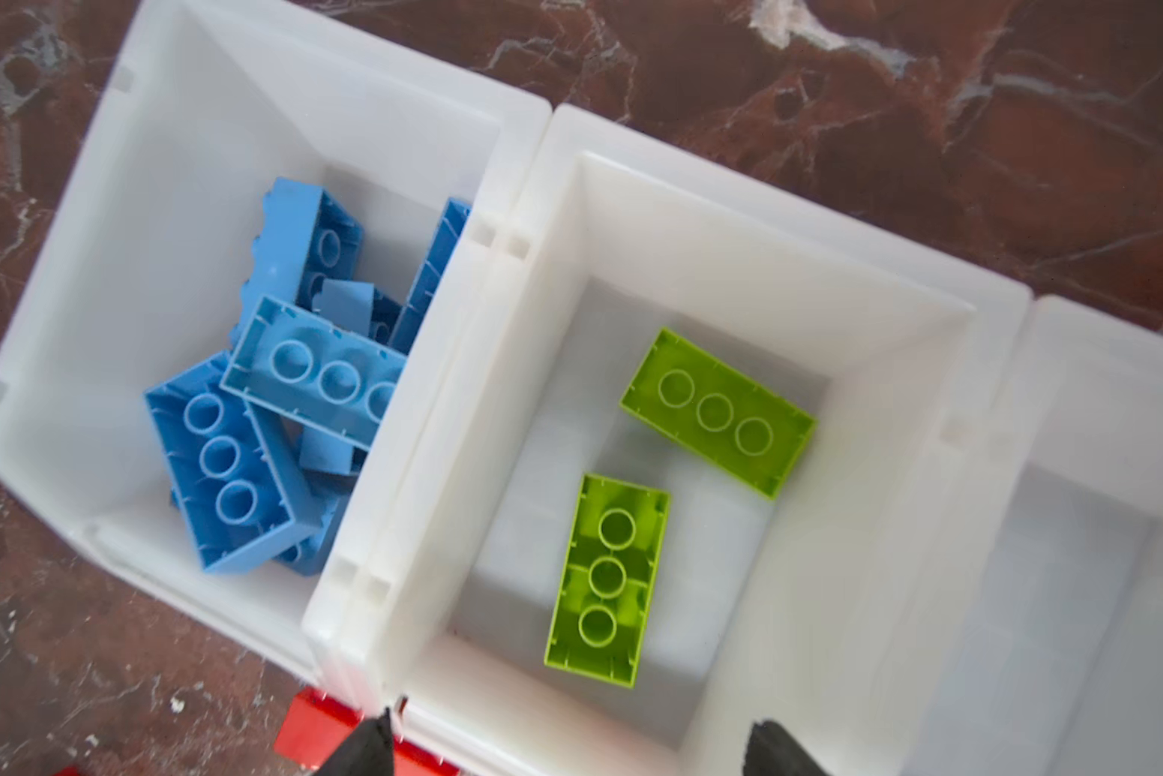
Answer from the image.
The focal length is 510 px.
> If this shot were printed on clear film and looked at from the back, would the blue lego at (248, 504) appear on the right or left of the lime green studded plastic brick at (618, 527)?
right
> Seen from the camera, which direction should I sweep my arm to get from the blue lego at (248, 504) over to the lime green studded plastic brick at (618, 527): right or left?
right
